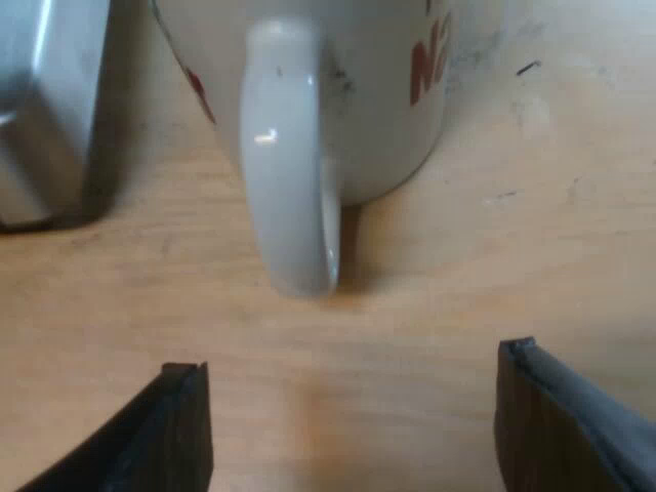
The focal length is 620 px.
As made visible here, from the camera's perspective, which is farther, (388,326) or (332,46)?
(388,326)

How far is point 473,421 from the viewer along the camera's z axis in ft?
0.60

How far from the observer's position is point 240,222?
0.703 ft

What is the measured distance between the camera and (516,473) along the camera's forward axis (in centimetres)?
11.1

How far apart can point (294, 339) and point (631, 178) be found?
122mm

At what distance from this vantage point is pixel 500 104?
0.734 ft

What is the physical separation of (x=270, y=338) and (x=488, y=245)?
0.251 ft

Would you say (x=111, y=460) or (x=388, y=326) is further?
(x=388, y=326)

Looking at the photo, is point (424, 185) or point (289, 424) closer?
point (289, 424)

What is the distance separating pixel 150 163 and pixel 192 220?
2.9cm

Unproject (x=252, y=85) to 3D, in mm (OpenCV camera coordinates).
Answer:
(-18, -36, 132)

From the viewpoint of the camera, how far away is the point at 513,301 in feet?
0.64

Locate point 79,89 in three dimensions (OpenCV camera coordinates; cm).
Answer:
(-8.2, -5.3, 20.0)

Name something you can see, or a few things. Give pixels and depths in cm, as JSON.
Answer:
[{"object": "mug", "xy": [349, 92], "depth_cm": 15.5}]

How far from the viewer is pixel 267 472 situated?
183 mm

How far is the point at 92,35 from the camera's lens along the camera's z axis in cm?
21.1

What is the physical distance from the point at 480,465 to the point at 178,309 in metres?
0.10

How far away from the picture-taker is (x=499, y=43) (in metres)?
0.23
